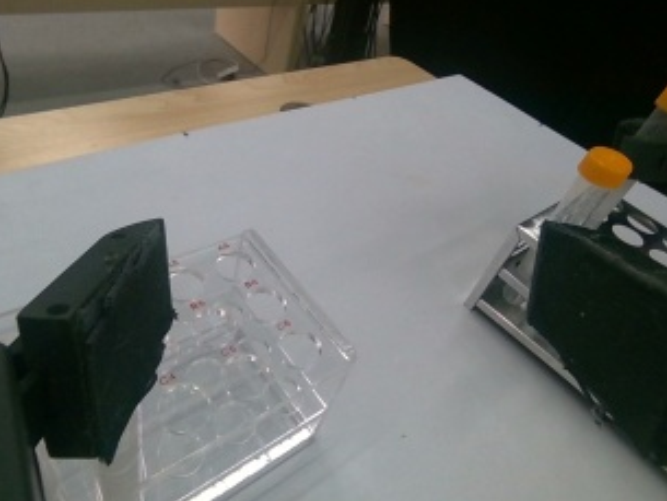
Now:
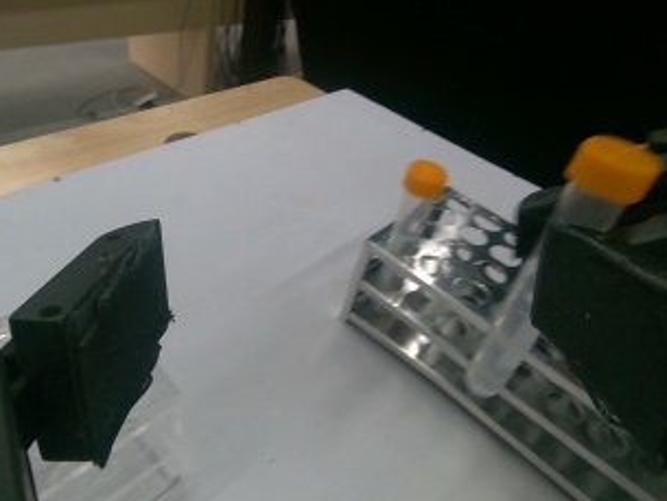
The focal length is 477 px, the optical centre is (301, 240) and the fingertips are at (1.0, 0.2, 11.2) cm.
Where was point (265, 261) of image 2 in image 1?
[387, 237]
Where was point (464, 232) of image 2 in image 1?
[619, 230]
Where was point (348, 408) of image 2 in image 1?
[478, 395]
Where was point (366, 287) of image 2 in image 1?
[506, 275]
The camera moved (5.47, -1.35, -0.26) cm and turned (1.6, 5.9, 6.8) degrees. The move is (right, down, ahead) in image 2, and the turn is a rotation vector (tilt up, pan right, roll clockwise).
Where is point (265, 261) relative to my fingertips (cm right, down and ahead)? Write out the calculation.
In image 1: (387, 237)
Lens distortion: small
With the camera's turn undone = (387, 237) rotated by (-1.6, -5.9, -6.8) degrees = (337, 243)
Parallax in x = 337 - 265 = 72 px
Pixels from centre = 337 - 301 = 36 px
Depth = (focal length * move right - pixels from centre * move ahead) / parallax = (477 * 5.47 - 36 * (-0.26)) / 72 = (2609.19 - (-9.36)) / 72 = 2618.55 / 72 = 36.4 cm
Right of the camera = (x - centre x) * depth / focal length = (265 - 301) * 36.4 / 477 = -2.7 cm
Down from the camera = (y - centre y) * depth / focal length = (261 - 240) * 36.4 / 477 = 1.6 cm
Offset = (right, down, depth) - fingertips = (-2.7, 1.6, 36.4) - (1.0, 0.2, 11.2) = (-3.7, 1.4, 25.2) cm
Would closing now pinch that exact spot? no
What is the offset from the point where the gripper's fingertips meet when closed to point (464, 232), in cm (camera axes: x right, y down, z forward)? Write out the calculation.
In image 1: (619, 230)
Lens distortion: small
With the camera's turn undone = (619, 230) rotated by (-1.6, -5.9, -6.8) degrees = (550, 211)
Parallax in x = 550 - 464 = 86 px
Pixels from centre = 550 - 301 = 249 px
Depth = (focal length * move right - pixels from centre * move ahead) / parallax = (477 * 5.47 - 249 * (-0.26)) / 86 = (2609.19 - (-64.74)) / 86 = 2673.93 / 86 = 31.1 cm
Right of the camera = (x - centre x) * depth / focal length = (464 - 301) * 31.1 / 477 = 10.6 cm
Down from the camera = (y - centre y) * depth / focal length = (232 - 240) * 31.1 / 477 = -0.5 cm
Offset = (right, down, depth) - fingertips = (10.6, -0.5, 31.1) - (1.0, 0.2, 11.2) = (9.6, -0.7, 19.9) cm
Would closing now pinch that exact spot? no
